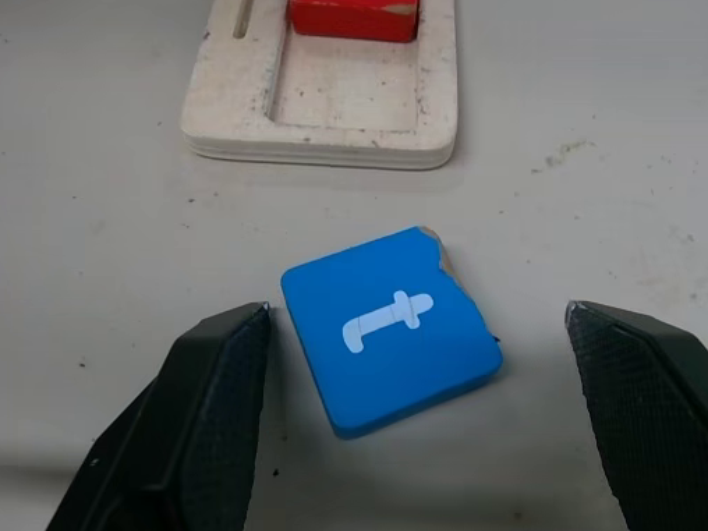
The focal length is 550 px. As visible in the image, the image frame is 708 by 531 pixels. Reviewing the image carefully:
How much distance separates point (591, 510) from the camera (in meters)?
0.08

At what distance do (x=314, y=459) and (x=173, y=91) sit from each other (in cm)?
8.7

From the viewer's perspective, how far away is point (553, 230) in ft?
0.36

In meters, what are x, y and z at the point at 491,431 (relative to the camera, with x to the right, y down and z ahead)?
(0.023, 0.027, 0.090)

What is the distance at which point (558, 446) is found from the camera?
0.290ft

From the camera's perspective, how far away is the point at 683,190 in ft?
0.37

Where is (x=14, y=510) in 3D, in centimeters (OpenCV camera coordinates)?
(-5.1, 3.7, 8.3)

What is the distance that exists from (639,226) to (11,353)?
0.12m

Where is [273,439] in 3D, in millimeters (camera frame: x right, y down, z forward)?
(-13, 29, 91)

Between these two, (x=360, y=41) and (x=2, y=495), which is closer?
(x=2, y=495)

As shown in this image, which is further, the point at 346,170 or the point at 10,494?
the point at 346,170

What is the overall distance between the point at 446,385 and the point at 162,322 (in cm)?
5.1

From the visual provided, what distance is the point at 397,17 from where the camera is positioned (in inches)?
5.00

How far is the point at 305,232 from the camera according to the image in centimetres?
10.9

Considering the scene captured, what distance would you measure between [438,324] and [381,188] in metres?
0.03

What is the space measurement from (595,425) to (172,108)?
10.7 centimetres

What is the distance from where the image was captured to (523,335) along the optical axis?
3.87 inches

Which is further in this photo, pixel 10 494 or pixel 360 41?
pixel 360 41

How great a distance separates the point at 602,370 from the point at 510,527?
2.9 centimetres

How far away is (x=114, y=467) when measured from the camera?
0.205 feet

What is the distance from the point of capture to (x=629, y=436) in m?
0.08
